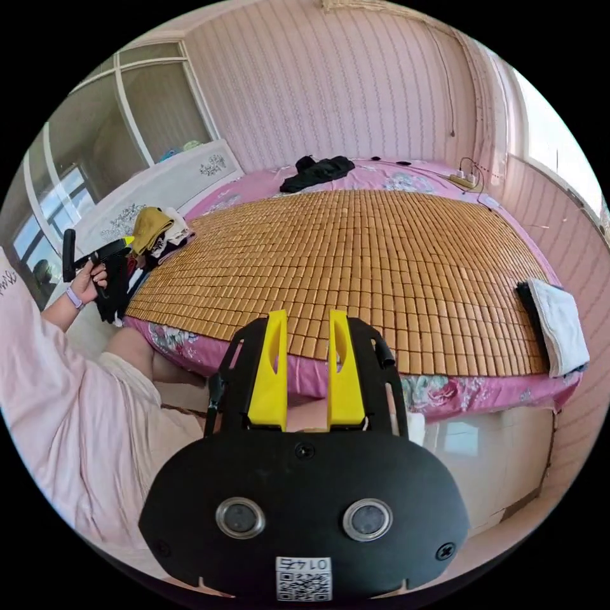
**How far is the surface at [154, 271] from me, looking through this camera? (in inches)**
26.1 in

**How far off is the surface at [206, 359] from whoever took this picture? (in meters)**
0.356 m

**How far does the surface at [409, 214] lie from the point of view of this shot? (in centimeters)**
49.5 cm

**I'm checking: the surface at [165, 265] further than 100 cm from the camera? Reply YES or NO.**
NO

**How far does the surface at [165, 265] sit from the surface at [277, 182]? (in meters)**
0.873 m

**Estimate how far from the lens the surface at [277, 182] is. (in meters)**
1.008 m

